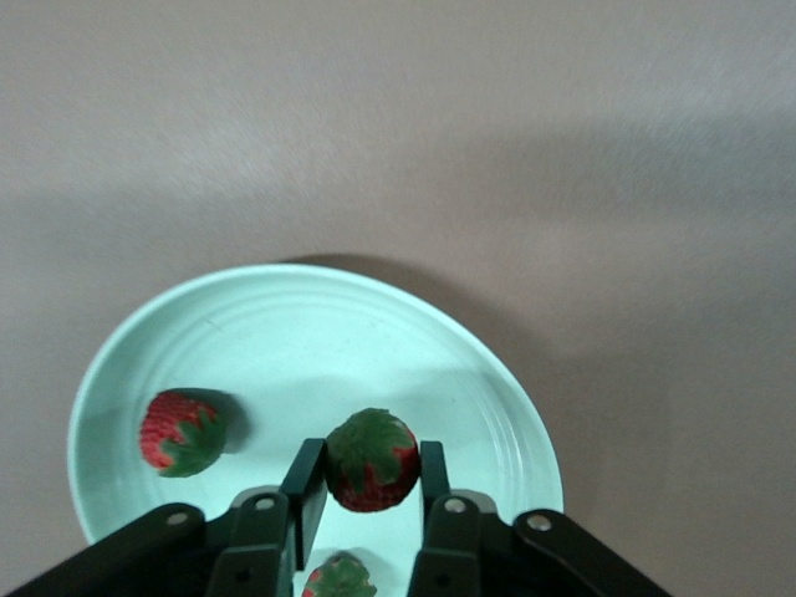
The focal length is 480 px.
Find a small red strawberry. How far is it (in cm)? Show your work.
Position in the image: (183, 432)
Endpoints: (143, 423), (219, 454)
Size in the image = sqrt((219 - 143)^2 + (454 - 423)^2) = 82 px
True size ≈ 3.2 cm
Depth = focal length * true size / size in the image = 480 * 3.2 / 82 = 18.7 cm
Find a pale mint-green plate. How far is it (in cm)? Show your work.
Position in the image: (311, 345)
Endpoints: (74, 408), (519, 386)
Size in the image = sqrt((519 - 74)^2 + (408 - 386)^2) = 446 px
True size ≈ 17.2 cm
Depth = focal length * true size / size in the image = 480 * 17.2 / 446 = 18.5 cm
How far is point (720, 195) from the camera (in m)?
0.168
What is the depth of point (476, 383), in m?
0.187
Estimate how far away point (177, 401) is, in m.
0.197
